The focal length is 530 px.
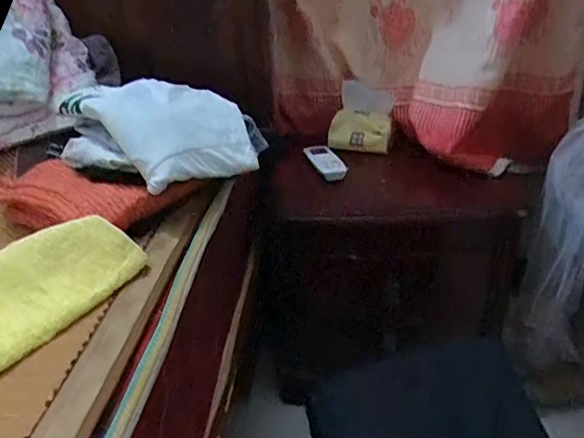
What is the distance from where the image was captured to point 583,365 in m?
1.040

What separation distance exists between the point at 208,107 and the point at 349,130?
0.376 metres

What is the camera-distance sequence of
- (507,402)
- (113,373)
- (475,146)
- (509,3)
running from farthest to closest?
1. (475,146)
2. (509,3)
3. (507,402)
4. (113,373)

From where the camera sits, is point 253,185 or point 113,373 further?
point 253,185

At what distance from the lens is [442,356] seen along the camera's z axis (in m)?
1.111

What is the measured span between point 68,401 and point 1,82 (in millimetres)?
589

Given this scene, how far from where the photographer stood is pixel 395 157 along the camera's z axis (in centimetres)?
110.6

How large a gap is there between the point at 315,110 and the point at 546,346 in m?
0.690

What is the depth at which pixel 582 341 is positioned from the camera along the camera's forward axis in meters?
1.019

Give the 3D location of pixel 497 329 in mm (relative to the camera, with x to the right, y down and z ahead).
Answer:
(411, 220, 1057)

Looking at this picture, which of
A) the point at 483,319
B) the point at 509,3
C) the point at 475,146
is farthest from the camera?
the point at 475,146

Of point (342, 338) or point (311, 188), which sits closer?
point (311, 188)

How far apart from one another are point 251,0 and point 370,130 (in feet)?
1.170

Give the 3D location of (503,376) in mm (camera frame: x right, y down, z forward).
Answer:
(437, 324, 1091)

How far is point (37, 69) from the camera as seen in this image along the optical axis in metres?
0.875

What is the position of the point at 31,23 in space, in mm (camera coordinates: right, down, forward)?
(-452, -339, 918)

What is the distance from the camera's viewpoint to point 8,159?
88.1 centimetres

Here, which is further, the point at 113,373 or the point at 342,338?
the point at 342,338

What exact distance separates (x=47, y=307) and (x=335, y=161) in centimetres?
61.4

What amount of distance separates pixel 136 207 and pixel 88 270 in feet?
0.402

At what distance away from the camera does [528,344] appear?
1.056 meters

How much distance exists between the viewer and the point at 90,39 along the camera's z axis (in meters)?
1.008

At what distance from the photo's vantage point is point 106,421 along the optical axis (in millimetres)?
454
